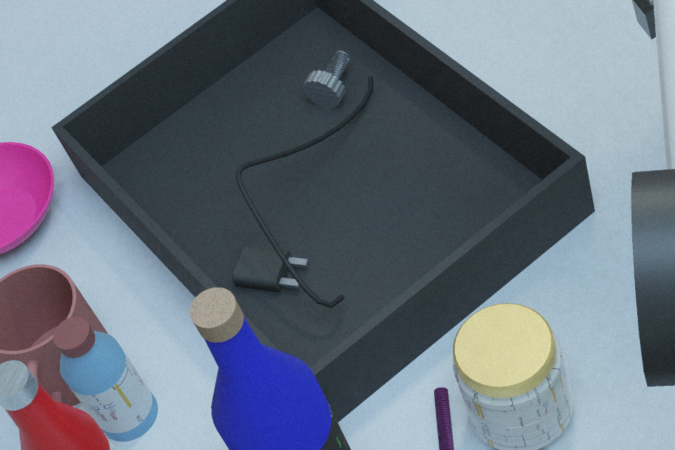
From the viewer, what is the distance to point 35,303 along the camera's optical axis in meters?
1.304

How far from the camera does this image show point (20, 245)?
1.410m

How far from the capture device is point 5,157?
1.451 metres

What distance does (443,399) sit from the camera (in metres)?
1.181

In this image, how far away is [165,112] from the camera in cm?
145.4

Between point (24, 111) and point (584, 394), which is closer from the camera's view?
point (584, 394)

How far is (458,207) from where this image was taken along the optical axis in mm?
1307

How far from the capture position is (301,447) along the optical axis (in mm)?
1005

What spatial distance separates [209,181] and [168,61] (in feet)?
0.406

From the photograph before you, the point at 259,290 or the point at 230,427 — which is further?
the point at 259,290

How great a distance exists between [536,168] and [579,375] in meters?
0.204

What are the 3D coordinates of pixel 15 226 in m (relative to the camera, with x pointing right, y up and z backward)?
(-0.307, -0.001, -1.422)

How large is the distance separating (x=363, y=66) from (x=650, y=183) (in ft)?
2.816

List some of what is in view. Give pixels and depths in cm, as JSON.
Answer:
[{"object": "jar", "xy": [512, 377], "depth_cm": 108.0}, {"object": "charger", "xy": [264, 269], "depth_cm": 129.4}]

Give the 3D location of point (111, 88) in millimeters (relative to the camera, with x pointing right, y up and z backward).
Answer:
(-212, 127, -1398)

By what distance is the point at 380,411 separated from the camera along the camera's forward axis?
47.46 inches

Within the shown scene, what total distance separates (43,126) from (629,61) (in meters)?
0.581

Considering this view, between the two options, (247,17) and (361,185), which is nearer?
(361,185)
